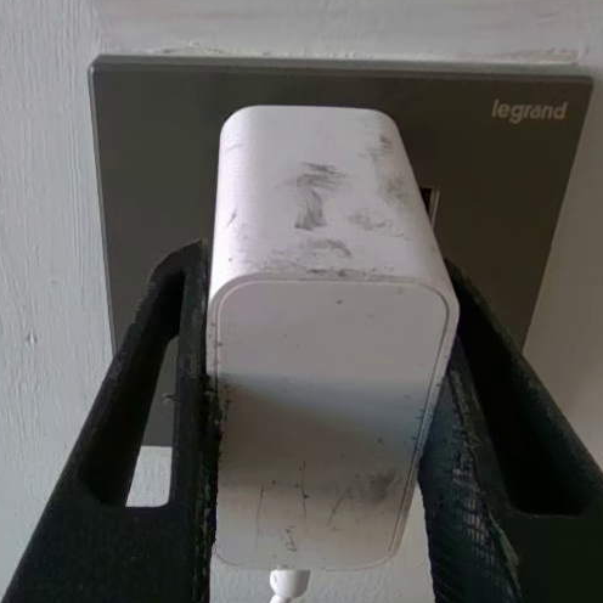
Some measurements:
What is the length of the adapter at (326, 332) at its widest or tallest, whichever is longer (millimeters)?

About 72 millimeters

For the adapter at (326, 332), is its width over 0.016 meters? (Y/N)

Y

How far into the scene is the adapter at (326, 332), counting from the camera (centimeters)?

About 9.6 centimeters

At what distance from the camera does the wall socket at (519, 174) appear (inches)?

About 5.9 inches

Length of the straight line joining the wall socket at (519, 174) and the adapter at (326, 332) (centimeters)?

About 7.5 centimeters

